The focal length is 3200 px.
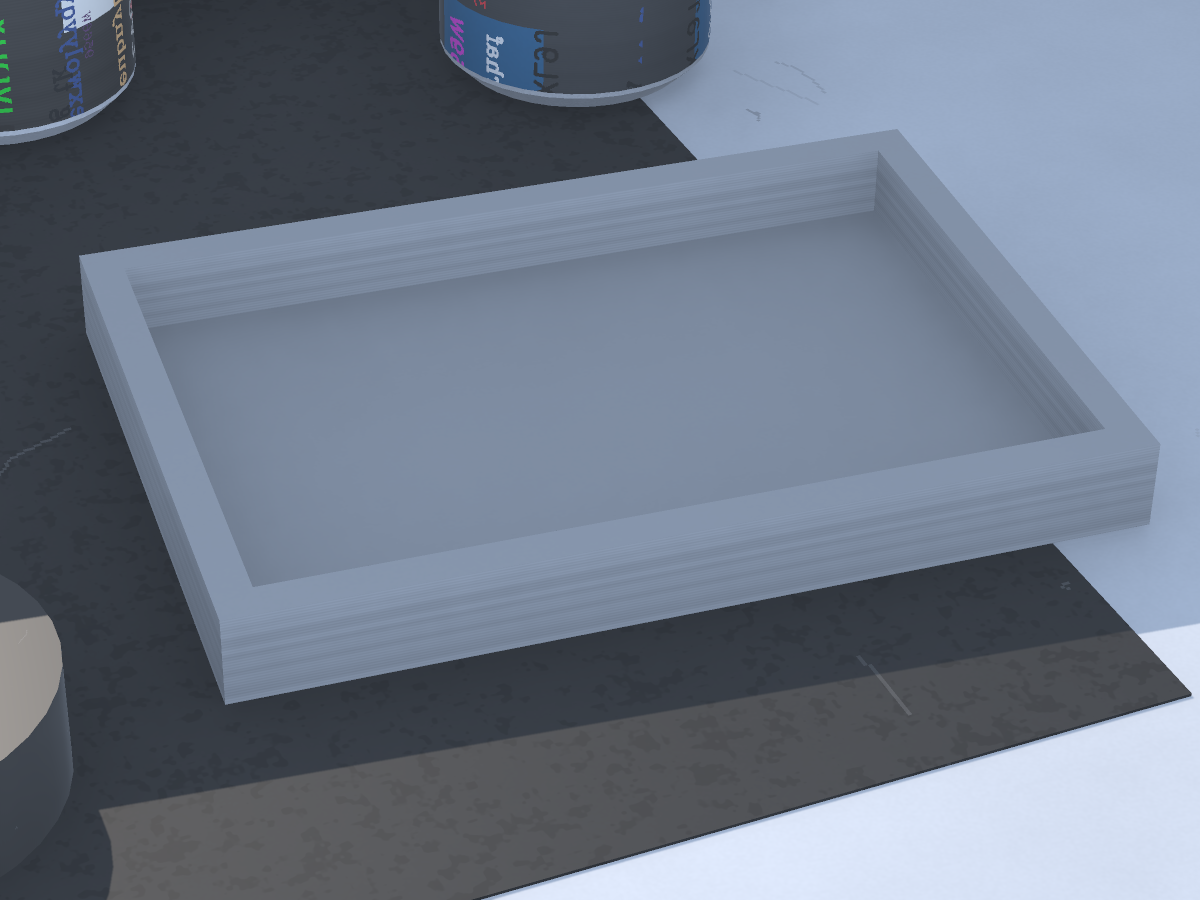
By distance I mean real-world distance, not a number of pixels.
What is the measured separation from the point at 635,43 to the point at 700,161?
0.155ft

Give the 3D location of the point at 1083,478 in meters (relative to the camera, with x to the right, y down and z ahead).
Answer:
(0.075, 0.004, 0.494)

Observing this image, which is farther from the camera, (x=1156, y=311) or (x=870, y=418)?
(x=1156, y=311)

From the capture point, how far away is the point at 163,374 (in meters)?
0.507

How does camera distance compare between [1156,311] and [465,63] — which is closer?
[1156,311]

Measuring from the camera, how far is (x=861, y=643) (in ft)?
1.567

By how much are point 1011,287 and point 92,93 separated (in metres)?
0.180

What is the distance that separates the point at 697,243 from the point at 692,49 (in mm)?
64

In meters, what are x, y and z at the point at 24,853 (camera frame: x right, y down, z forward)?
(-0.078, 0.055, 0.436)

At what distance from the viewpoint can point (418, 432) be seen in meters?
0.516

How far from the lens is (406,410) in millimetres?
521

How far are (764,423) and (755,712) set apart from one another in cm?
7.0

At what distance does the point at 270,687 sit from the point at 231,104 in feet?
0.589

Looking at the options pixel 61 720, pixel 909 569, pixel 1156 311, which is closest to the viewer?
pixel 61 720

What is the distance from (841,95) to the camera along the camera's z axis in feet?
2.031

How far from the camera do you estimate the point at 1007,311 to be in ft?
1.728

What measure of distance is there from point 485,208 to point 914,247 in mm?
76

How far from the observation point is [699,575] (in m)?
0.479

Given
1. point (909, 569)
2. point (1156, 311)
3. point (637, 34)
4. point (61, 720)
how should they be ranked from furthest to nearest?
point (637, 34) > point (1156, 311) > point (909, 569) > point (61, 720)

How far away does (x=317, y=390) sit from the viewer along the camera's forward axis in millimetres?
526

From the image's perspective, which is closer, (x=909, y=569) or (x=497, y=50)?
(x=909, y=569)

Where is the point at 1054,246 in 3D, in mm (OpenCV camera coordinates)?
(81, -36, 574)

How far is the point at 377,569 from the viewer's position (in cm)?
46.6
